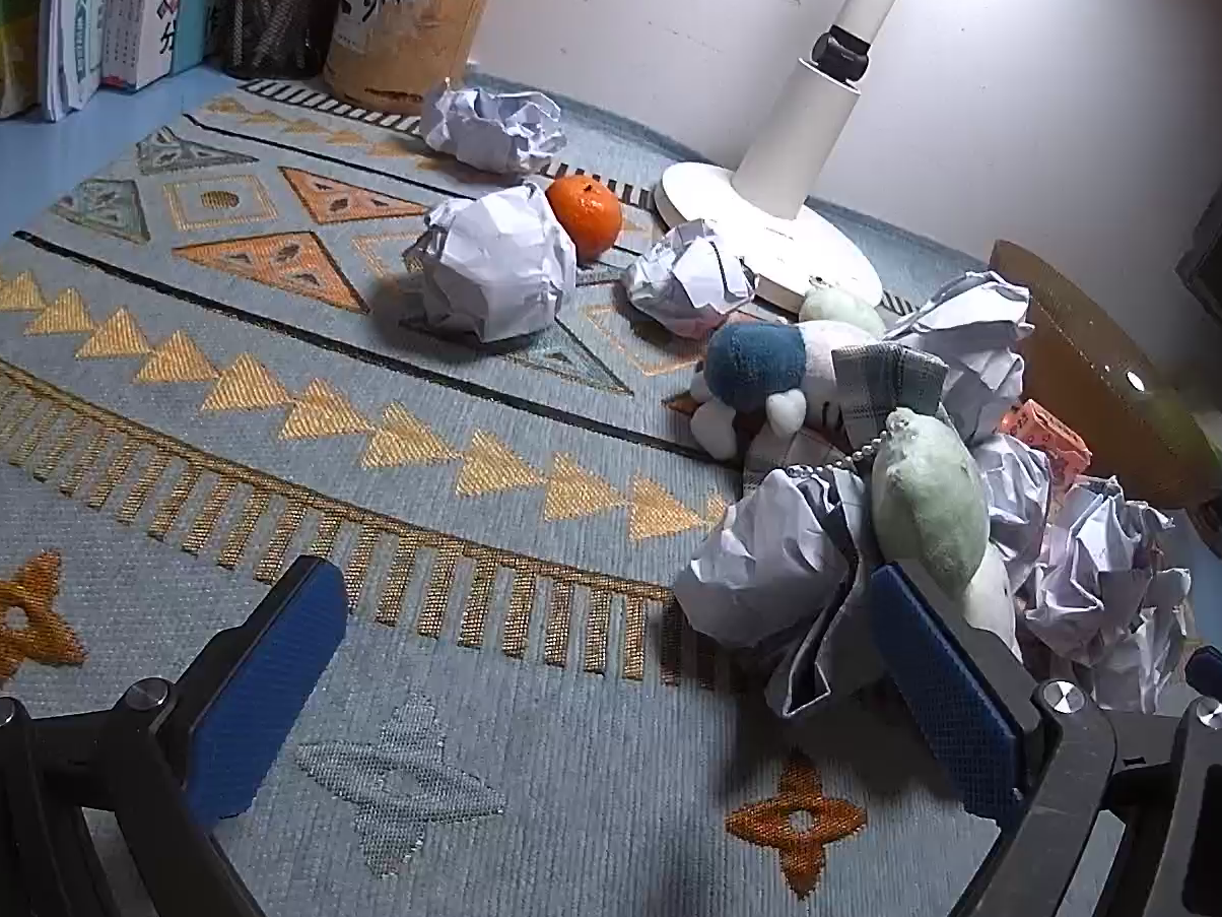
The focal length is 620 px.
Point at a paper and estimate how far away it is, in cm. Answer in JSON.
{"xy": [686, 283], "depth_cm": 24.4}
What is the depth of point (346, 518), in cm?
15.0
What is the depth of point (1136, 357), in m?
0.414
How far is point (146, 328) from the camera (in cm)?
16.4
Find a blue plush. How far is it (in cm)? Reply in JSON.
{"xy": [753, 361], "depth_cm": 20.3}
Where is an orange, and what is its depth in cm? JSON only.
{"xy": [590, 214], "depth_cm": 27.0}
